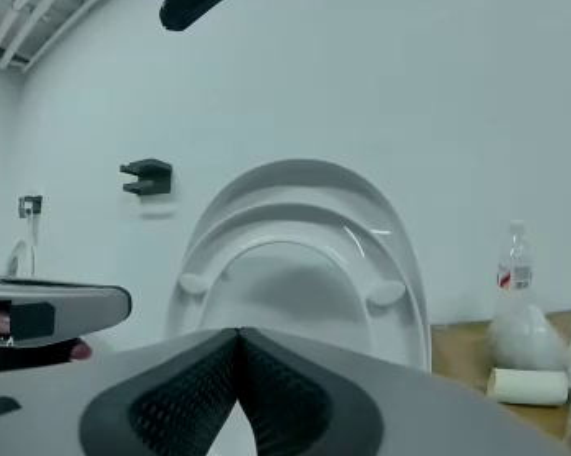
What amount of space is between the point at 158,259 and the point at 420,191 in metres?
0.78

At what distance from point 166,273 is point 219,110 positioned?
1.815 ft

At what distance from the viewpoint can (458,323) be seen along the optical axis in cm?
49.4

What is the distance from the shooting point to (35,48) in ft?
4.32

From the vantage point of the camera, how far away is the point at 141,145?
31.56 inches

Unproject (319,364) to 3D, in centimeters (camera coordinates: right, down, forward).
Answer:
(1.3, 4.7, 8.1)

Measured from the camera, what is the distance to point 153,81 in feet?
2.65

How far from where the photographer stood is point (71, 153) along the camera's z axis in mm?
973

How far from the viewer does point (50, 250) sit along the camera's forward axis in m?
1.00

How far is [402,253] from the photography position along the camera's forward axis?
324 millimetres

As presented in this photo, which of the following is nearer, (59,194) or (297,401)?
(297,401)

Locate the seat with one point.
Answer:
(297,246)

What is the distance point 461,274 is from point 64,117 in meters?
1.92

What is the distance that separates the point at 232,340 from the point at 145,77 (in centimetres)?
113.7

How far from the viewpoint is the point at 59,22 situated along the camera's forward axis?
1.23 m

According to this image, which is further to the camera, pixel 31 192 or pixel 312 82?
pixel 31 192

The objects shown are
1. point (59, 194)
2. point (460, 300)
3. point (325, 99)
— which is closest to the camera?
point (460, 300)

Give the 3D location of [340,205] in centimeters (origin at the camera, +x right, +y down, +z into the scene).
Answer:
(8.4, -3.3, 37.8)
